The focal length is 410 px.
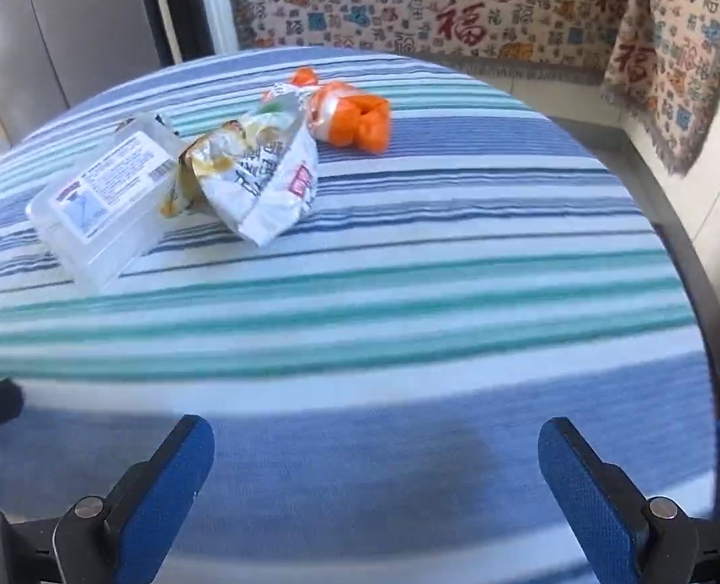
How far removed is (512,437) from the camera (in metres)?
0.13

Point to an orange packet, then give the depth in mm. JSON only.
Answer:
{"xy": [352, 117], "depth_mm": 221}

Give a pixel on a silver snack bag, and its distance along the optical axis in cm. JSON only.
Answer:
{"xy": [260, 173], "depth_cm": 15.9}

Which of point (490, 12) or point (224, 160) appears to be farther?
point (490, 12)

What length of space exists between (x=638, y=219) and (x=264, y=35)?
97.9 cm

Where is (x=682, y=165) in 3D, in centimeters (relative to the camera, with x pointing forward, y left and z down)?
(64.0, -67.1, -27.5)

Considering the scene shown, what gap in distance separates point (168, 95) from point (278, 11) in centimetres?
66.8

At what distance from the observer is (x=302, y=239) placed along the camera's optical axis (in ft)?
0.63

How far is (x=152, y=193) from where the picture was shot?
17.6 cm

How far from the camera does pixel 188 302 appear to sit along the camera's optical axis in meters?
0.17

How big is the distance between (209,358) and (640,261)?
0.670 ft

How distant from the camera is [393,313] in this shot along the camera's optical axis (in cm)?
16.2

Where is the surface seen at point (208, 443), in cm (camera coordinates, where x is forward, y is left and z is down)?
(11.0, 4.5, 4.4)

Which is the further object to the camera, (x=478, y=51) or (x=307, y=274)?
(x=478, y=51)

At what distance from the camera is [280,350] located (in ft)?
0.51

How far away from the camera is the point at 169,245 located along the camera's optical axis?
0.648 ft

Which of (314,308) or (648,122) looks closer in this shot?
(314,308)

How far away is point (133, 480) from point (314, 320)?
0.318 feet

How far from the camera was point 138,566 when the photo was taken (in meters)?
0.06

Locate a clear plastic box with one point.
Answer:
(109, 201)
